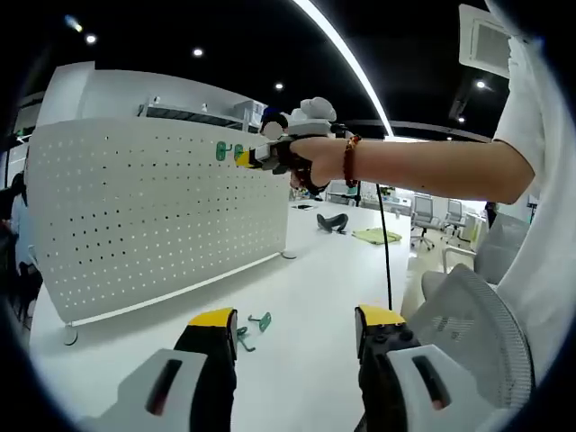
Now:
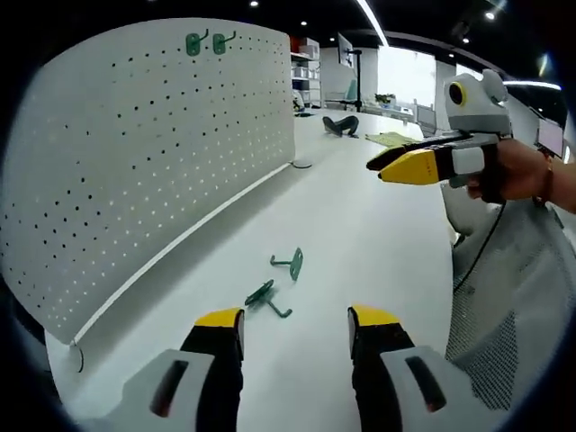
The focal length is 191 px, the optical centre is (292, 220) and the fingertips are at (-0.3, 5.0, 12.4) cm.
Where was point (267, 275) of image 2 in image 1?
[243, 324]
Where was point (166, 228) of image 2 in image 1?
[168, 281]
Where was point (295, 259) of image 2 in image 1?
[264, 319]
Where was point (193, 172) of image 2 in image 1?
[196, 239]
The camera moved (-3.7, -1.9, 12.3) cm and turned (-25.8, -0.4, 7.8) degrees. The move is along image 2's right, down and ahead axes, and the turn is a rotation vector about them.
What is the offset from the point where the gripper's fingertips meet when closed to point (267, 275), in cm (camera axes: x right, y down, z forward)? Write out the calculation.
Same point in image 1: (243, 324)
Lens distortion: too large to triangulate
Estimated depth ≈ 23.8 cm
Right of the camera ≈ -3.3 cm
Down from the camera ≈ 7.1 cm
Offset = (right, down, depth) - fingertips = (-3.3, 7.1, 23.8) - (-0.3, 5.0, 12.4) = (-3.0, 2.1, 11.4) cm
If I closed now, would that point be between the fingertips? no
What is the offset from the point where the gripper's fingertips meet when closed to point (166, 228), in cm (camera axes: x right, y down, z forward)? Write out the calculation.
Same point in image 1: (168, 281)
Lens distortion: too large to triangulate
Estimated depth ≈ 26.2 cm
Right of the camera ≈ -20.5 cm
Down from the camera ≈ 1.3 cm
Offset = (right, down, depth) - fingertips = (-20.5, 1.3, 26.2) - (-0.3, 5.0, 12.4) = (-20.2, -3.7, 13.8) cm
If I closed now, would that point be between the fingertips? no
